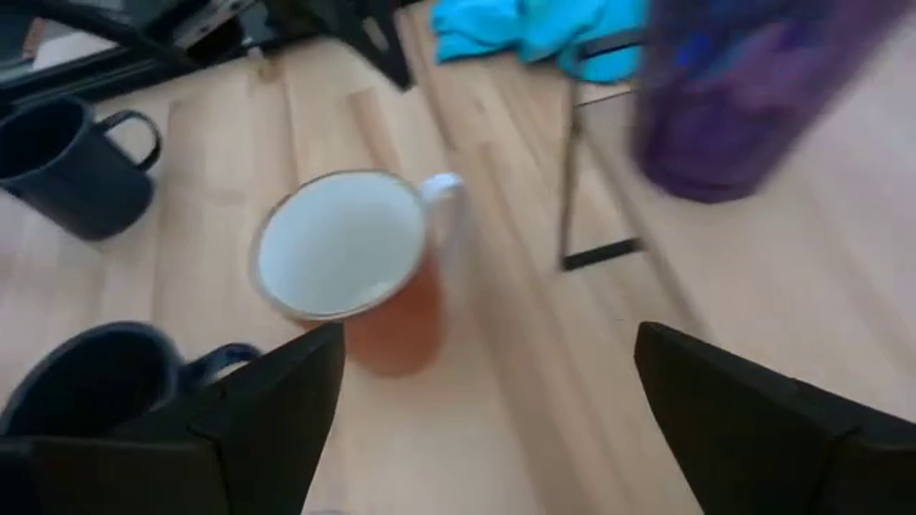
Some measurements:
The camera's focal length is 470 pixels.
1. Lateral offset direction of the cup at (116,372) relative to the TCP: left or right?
left
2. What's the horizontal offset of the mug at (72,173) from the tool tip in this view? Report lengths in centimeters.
left: 32.6 centimeters
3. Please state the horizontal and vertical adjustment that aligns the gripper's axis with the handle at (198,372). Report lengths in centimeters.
left: 16.0 centimeters and down: 9.8 centimeters
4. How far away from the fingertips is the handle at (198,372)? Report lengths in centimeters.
22.9 centimeters
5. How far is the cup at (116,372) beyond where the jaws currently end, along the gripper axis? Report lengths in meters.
0.153 meters
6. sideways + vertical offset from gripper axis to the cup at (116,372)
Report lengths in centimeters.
left: 22.7 centimeters and down: 11.3 centimeters
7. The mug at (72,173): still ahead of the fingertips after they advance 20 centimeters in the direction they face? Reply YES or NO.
YES
